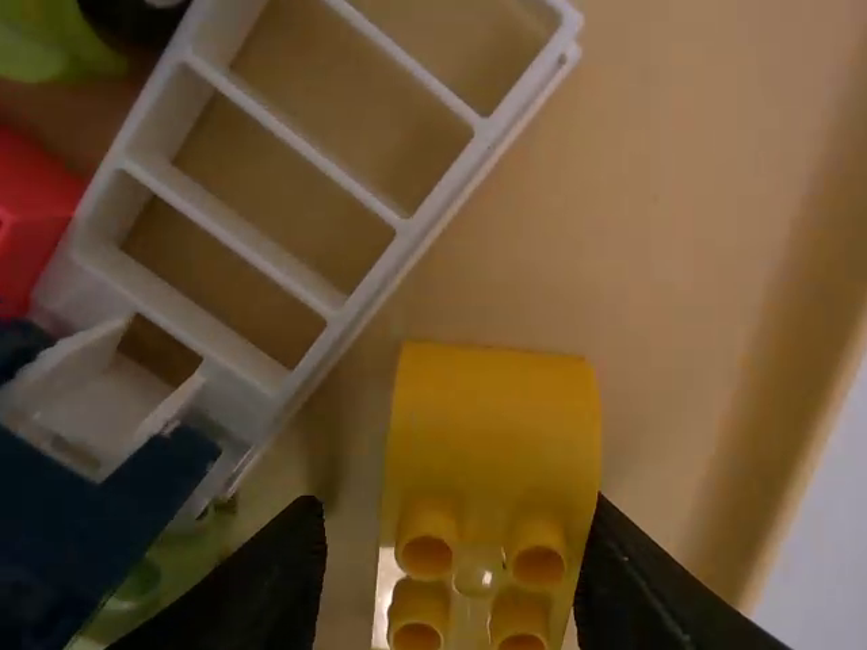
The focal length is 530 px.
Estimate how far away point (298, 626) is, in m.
0.080
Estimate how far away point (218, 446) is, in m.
0.072
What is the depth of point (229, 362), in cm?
7.4
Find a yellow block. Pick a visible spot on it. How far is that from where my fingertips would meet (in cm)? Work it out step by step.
Where the fingertips would meet: pixel (447, 522), depth: about 9.5 cm
Yellow block: pixel (497, 421), depth: about 7.6 cm
Forward = object depth - fingertip depth = 7.6 - 9.5 = -1.9 cm
Right of the fingertips: about 0.7 cm
Down from the fingertips: about -2.1 cm
Total distance = sqrt(forward^2 + right^2 + down^2) = sqrt((-1.9)^2 + 0.7^2 + (-2.1)^2) = 2.9 cm
